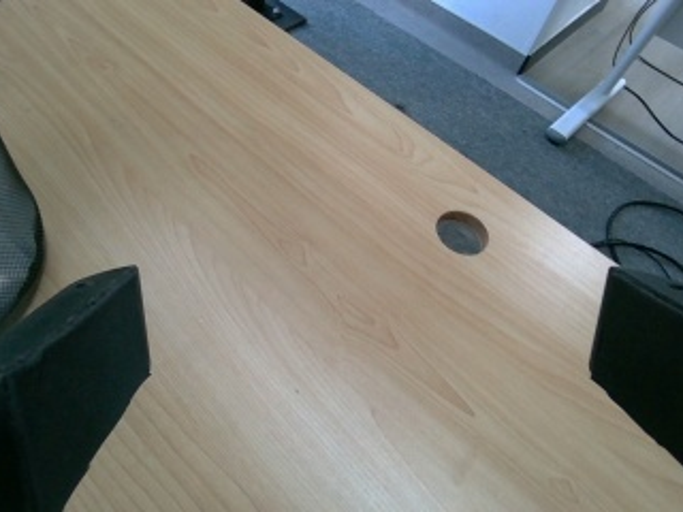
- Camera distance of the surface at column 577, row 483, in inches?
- I'd estimate 12.8 in.
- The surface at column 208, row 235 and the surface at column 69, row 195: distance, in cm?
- Roughly 12.5 cm.
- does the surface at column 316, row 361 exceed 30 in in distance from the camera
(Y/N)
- N.
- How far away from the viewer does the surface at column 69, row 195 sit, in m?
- Somewhere near 0.386 m.
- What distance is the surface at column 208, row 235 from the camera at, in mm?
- Close to 386 mm.
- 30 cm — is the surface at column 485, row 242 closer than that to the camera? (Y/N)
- N.
